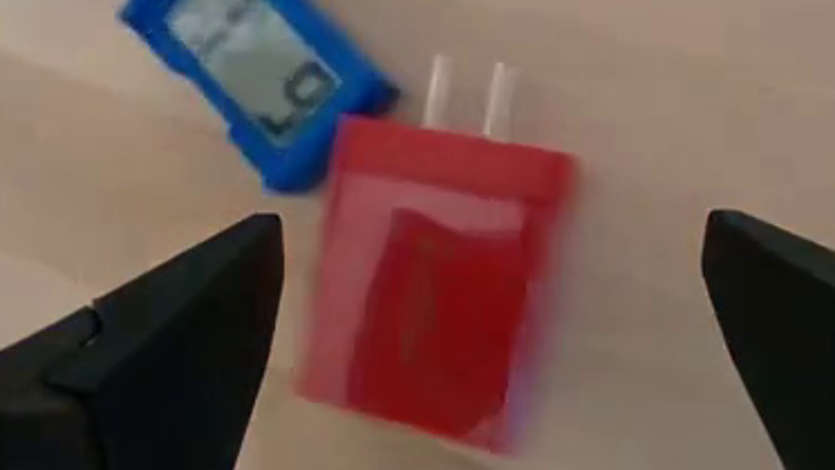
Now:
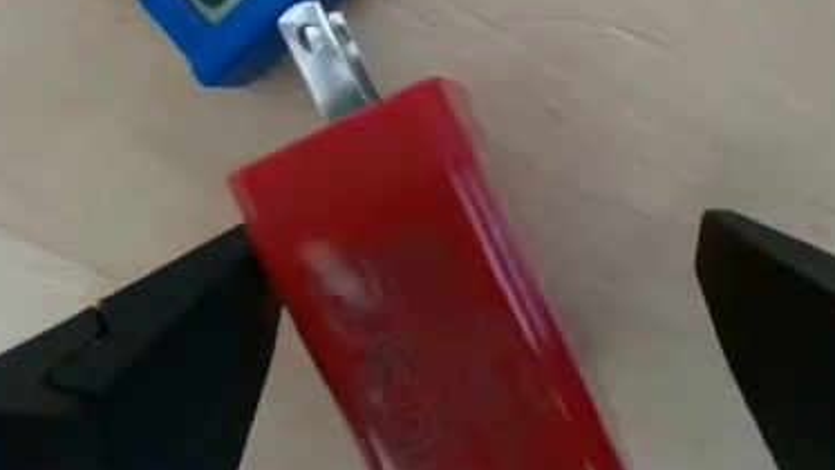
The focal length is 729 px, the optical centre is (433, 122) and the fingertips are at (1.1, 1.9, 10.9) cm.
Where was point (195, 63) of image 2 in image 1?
[266, 176]
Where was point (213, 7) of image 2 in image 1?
[277, 137]
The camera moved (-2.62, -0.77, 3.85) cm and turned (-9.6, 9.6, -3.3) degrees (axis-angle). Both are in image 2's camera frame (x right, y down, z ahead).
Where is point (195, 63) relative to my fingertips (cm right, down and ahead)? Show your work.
In image 1: (266, 176)
Lens distortion: small
With the camera's turn undone = (266, 176) rotated by (9.6, -9.6, 3.3) degrees = (131, 39)
Parallax in x = 131 - 195 = -64 px
Pixels from centre = 131 - 433 = -302 px
Depth = (focal length * move right - pixels from centre * move ahead) / parallax = (729 * (-2.62) - (-302) * 3.85) / (-64) = (-1909.98 - (-1162.7)) / (-64) = -747.28 / (-64) = 11.7 cm
Right of the camera = (x - centre x) * depth / focal length = (195 - 433) * 11.7 / 729 = -3.8 cm
Down from the camera = (y - centre y) * depth / focal length = (63 - 122) * 11.7 / 729 = -0.9 cm
Offset = (right, down, depth) - fingertips = (-3.8, -0.9, 11.7) - (1.1, 1.9, 10.9) = (-4.9, -2.8, 0.8) cm
Between the fingers? no
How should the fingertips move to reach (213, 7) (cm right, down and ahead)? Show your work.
In image 1: (277, 137)
Lens distortion: small
With the camera's turn undone = (277, 137) rotated by (9.6, -9.6, 3.3) degrees = (143, -2)
Parallax in x = 143 - 213 = -70 px
Pixels from centre = 143 - 433 = -290 px
Depth = (focal length * move right - pixels from centre * move ahead) / parallax = (729 * (-2.62) - (-290) * 3.85) / (-70) = (-1909.98 - (-1116.5)) / (-70) = -793.48 / (-70) = 11.3 cm
Right of the camera = (x - centre x) * depth / focal length = (213 - 433) * 11.3 / 729 = -3.4 cm
Down from the camera = (y - centre y) * depth / focal length = (7 - 122) * 11.3 / 729 = -1.8 cm
Offset = (right, down, depth) - fingertips = (-3.4, -1.8, 11.3) - (1.1, 1.9, 10.9) = (-4.5, -3.7, 0.4) cm
Between the fingers? no
